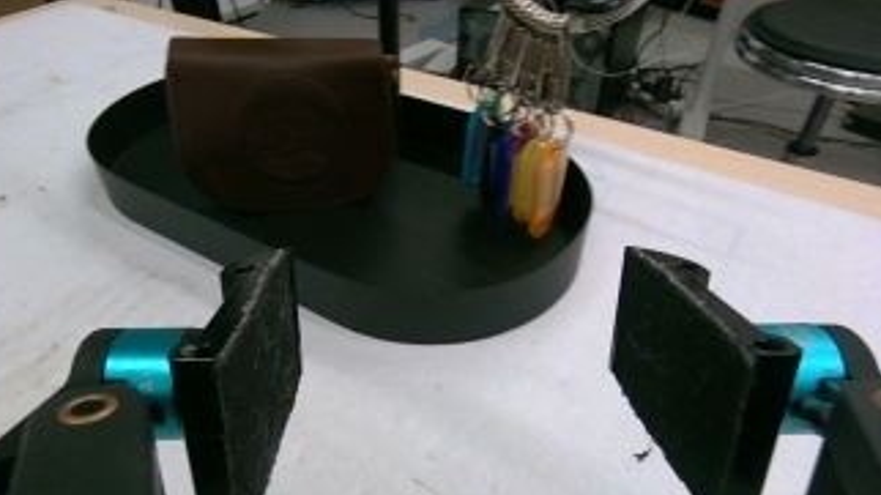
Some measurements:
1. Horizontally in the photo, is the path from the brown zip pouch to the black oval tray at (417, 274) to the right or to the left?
right
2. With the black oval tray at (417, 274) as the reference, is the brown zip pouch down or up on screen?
up
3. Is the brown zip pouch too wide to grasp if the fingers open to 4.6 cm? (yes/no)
yes
